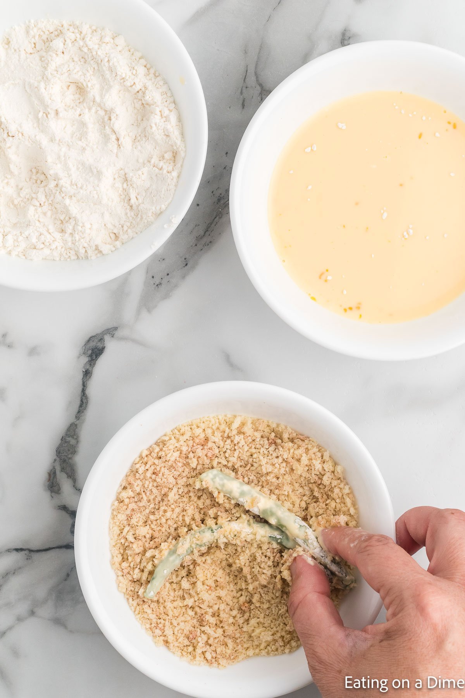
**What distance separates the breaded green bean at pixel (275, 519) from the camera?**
38.9 centimeters

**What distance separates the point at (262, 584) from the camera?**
39.6 centimeters

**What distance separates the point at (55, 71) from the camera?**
39.0 centimeters

